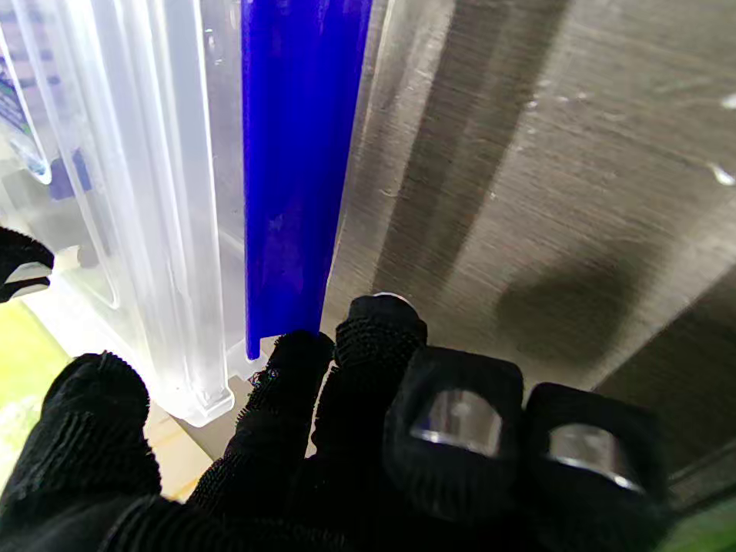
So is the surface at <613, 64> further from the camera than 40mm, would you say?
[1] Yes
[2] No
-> [1] Yes
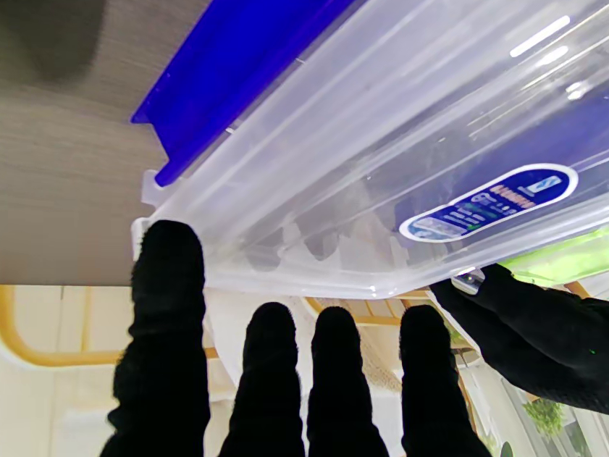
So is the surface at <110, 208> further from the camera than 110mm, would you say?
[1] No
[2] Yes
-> [2] Yes
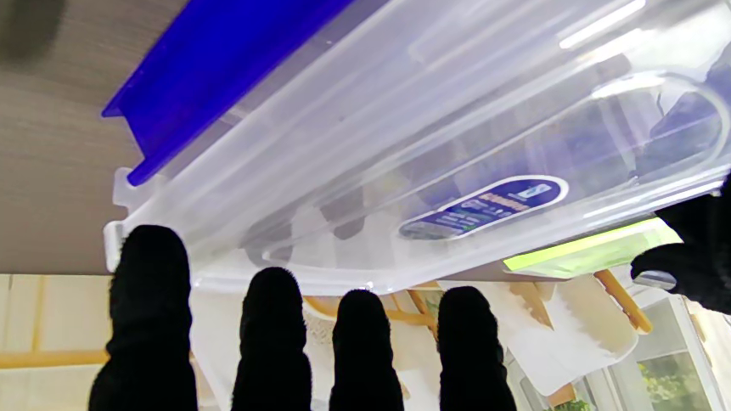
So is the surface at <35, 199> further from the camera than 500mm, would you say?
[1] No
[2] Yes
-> [1] No
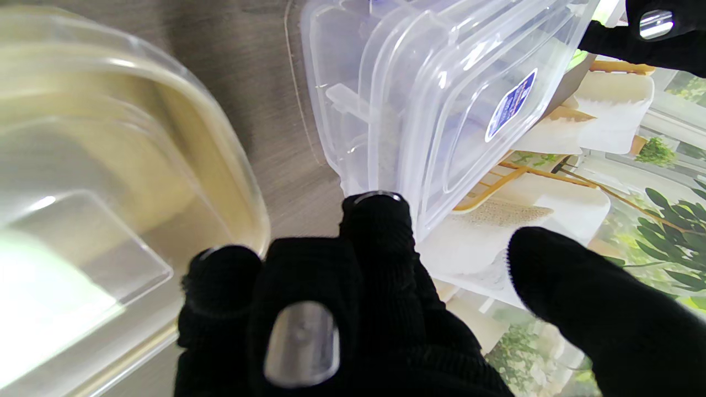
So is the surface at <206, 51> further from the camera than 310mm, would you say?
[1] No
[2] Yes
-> [1] No
